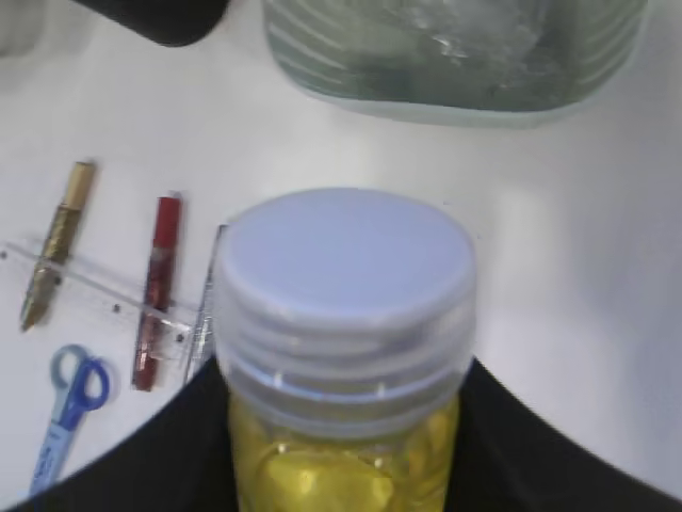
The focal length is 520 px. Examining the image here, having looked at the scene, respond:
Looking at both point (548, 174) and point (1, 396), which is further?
point (1, 396)

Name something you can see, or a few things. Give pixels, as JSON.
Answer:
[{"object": "white cap", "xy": [347, 267]}]

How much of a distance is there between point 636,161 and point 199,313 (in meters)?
0.263

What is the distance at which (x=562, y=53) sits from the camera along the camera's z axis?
10.50 inches

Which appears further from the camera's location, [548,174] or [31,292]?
[31,292]

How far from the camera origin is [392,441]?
0.079 meters

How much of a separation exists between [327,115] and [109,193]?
6.56 inches

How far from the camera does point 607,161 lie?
0.882 feet

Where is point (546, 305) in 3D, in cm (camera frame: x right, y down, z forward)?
(10.8, 3.7, 28.0)

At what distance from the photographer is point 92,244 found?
0.371m

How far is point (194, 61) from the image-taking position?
0.340 meters

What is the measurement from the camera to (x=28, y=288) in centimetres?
37.5

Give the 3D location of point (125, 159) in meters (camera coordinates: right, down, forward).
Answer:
(-0.149, -0.052, 0.360)

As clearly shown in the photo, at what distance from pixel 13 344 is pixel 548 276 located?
379 millimetres

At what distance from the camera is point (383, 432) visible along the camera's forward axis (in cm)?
7.8

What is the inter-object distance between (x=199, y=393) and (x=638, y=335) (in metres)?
0.249

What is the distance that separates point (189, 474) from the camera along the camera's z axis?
2.66 inches

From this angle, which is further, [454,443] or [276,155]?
[276,155]
